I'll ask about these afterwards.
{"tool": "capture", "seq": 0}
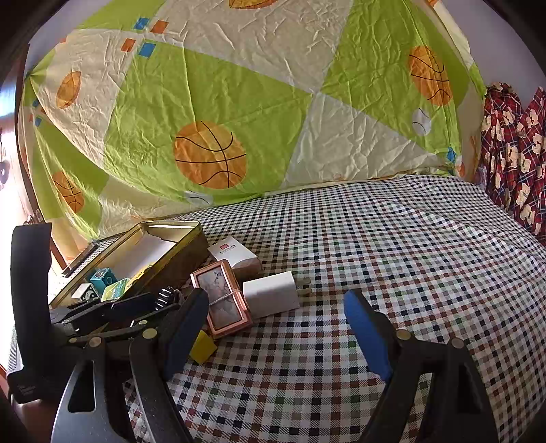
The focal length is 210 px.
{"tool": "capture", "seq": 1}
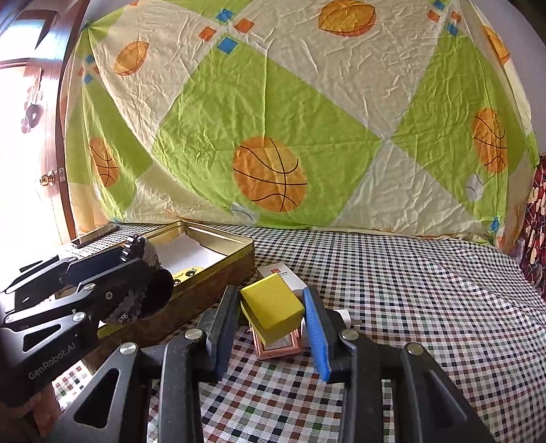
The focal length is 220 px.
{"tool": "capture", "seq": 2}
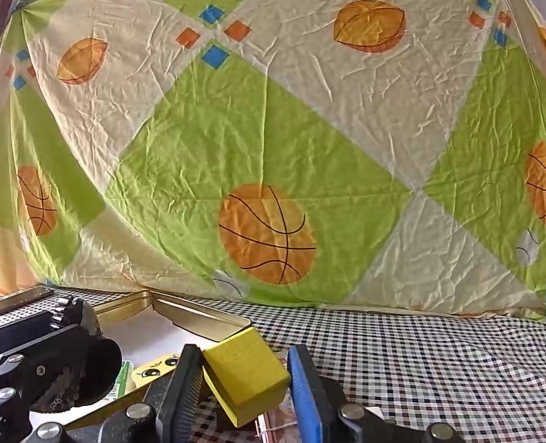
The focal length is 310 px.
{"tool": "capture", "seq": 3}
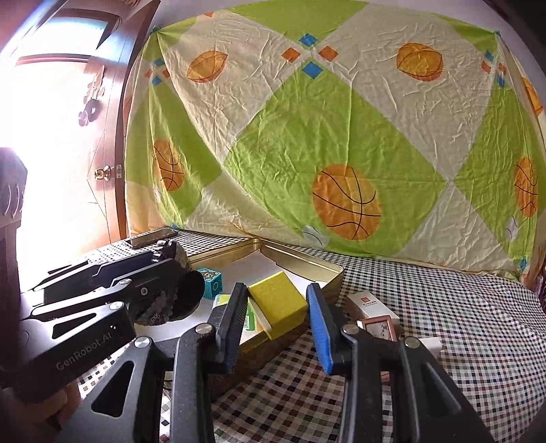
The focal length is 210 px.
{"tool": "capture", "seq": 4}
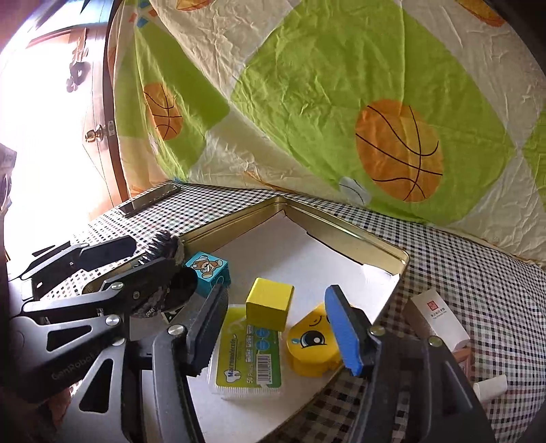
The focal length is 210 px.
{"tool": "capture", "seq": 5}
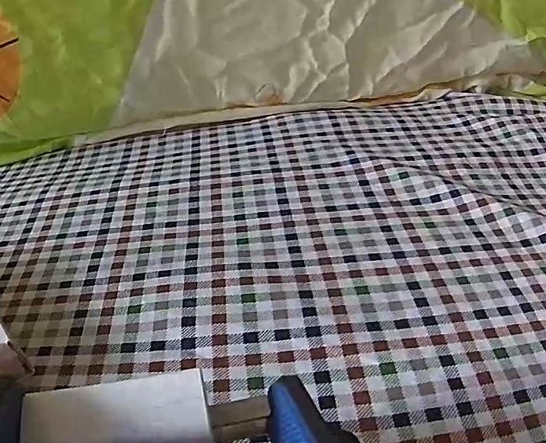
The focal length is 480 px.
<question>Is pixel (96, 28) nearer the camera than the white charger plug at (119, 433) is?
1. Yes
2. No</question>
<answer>2</answer>
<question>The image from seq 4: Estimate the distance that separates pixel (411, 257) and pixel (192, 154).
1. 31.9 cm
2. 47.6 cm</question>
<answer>2</answer>
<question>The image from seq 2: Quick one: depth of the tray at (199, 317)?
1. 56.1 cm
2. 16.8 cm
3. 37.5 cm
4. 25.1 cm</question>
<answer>3</answer>
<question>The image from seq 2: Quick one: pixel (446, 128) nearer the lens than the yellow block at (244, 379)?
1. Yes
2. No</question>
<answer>2</answer>
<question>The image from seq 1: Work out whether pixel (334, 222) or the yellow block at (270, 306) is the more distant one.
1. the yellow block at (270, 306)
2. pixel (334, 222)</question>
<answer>2</answer>
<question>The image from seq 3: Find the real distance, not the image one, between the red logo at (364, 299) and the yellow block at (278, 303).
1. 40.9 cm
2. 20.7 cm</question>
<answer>2</answer>
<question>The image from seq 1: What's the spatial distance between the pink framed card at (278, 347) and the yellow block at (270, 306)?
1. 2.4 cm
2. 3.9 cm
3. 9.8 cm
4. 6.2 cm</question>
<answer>3</answer>
